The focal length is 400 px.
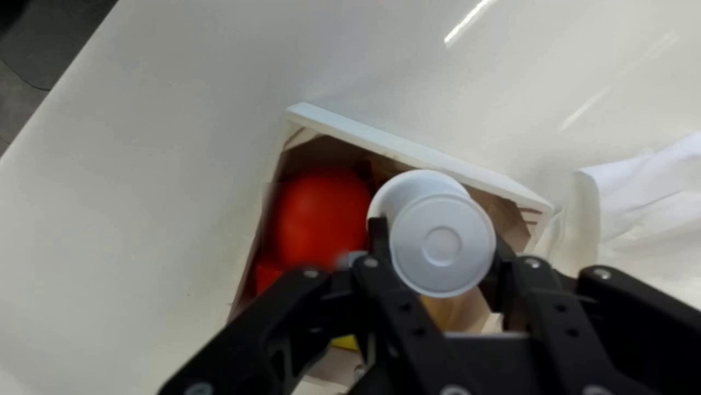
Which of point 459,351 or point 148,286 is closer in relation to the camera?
point 459,351

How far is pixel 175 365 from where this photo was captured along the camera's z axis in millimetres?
290

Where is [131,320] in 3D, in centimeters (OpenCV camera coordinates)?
(-15.4, 8.4, 28.0)

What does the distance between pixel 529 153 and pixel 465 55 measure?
73 millimetres

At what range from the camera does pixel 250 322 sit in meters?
0.098

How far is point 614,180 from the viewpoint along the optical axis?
225mm

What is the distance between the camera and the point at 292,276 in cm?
11.7

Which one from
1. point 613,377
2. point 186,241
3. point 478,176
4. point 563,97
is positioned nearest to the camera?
point 613,377

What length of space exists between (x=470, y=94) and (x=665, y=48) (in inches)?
4.40

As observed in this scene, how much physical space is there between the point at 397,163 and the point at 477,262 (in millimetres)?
108

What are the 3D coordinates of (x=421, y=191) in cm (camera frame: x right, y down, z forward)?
(2.6, -0.3, 15.0)

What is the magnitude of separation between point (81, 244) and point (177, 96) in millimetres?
120

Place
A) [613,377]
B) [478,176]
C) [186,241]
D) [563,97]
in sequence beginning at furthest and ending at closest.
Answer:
[186,241]
[563,97]
[478,176]
[613,377]

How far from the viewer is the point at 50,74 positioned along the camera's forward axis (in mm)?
267

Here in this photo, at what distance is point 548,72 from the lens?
23.3 centimetres

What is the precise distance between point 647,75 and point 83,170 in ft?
1.123

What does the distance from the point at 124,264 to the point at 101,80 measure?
0.117 m

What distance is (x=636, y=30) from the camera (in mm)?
226

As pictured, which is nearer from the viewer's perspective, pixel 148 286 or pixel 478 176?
pixel 478 176

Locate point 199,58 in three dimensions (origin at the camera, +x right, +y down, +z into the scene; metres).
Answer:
(-0.087, -0.080, 0.230)

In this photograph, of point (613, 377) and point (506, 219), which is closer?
point (613, 377)

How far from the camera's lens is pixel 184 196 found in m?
0.254

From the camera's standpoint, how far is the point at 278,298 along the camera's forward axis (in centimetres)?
10.7
